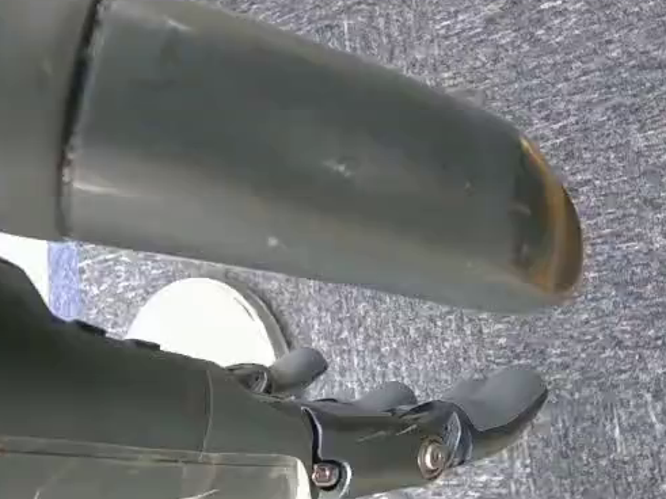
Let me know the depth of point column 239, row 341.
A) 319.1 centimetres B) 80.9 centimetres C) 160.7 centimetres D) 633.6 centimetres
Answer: B) 80.9 centimetres
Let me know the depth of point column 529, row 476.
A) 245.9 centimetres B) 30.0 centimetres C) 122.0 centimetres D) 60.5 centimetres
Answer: D) 60.5 centimetres
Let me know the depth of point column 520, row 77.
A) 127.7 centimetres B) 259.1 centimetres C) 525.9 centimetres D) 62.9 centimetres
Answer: D) 62.9 centimetres
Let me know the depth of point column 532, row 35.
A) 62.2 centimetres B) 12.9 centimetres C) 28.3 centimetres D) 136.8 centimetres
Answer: A) 62.2 centimetres
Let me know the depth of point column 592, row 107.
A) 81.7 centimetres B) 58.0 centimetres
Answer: B) 58.0 centimetres
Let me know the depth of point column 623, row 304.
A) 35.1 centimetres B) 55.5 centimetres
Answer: B) 55.5 centimetres
